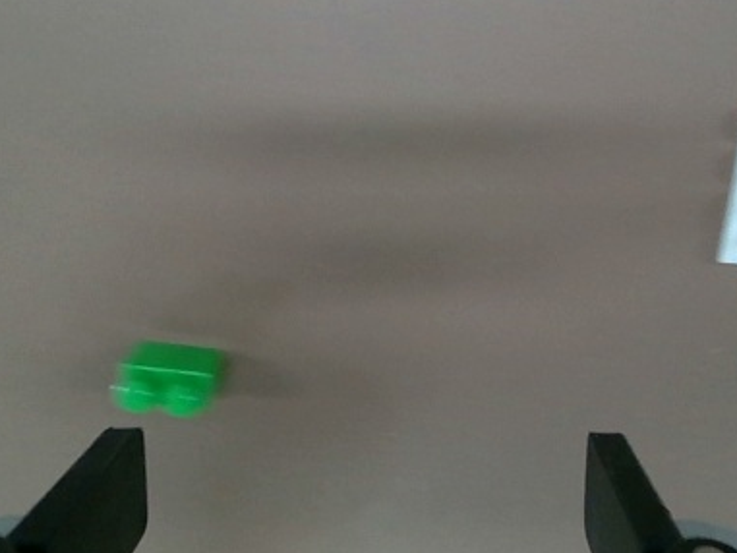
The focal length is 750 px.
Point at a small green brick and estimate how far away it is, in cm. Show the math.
Position in the image: (169, 378)
Opposite edges: (116, 374), (224, 384)
Span in the image = √((224 - 116)² + (384 - 374)²) = 108 px
True span ≈ 7.7 cm
Distance from the camera = focal length · true span / span in the image = 750 · 7.7 / 108 = 53.5 cm
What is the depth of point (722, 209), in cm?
56.0
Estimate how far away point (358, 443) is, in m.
0.60
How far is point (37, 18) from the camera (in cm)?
51.4
